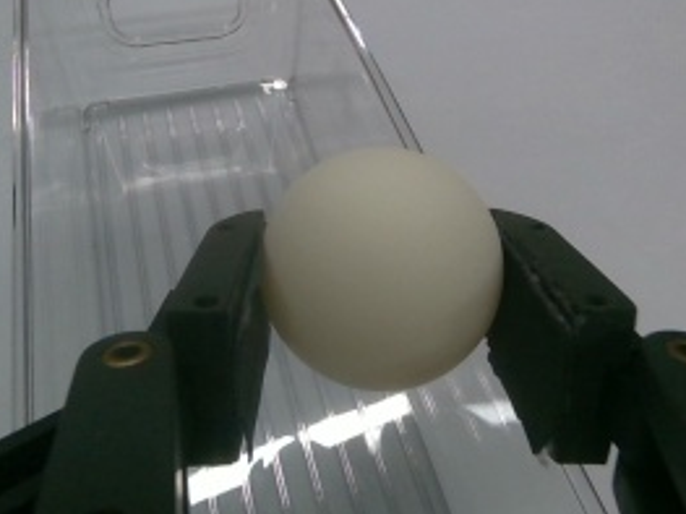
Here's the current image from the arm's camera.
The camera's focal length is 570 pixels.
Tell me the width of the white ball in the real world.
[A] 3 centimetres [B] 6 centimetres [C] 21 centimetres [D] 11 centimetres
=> A
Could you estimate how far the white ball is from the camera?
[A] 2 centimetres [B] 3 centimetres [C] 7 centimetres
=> C
